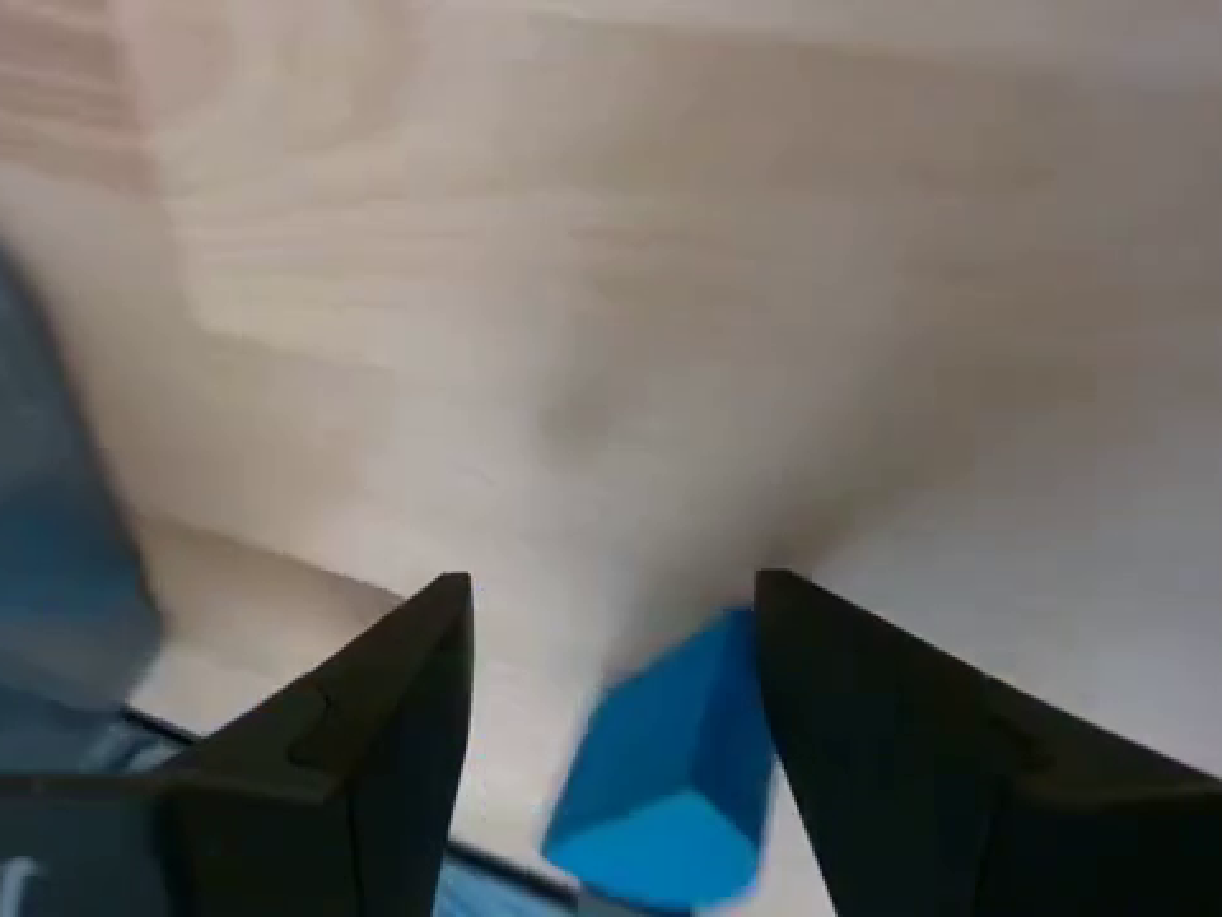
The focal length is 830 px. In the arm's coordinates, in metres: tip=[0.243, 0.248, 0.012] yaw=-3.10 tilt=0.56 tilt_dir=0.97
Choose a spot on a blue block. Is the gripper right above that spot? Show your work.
Blue block: at (668, 762)
Going straight down, the gripper lands at: (627, 553)
Offset right in the image ≈ 0.013 m
Offset up in the image ≈ -0.008 m
Image right, in the arm's axes = (cos(yaw), sin(yaw)) = (cos(-3.10), sin(-3.10)) = (-0.999, -0.042)
Image up, in the arm's axes = (-sin(yaw), cos(yaw)) = (0.042, -0.999)
Move = offset right × image right + offset up × image up = 0.013 × (-0.999, -0.042) + (-0.008) × (0.042, -0.999) = (-0.013, 0.007) m
Target = tip + move = (0.243, 0.248) + (-0.013, 0.007) = (0.230, 0.255) m
Length of the move = √((-0.013)² + 0.007²) = 0.015 m
Lined up (within 0.02 m)? 0.015 < 0.02, so yes
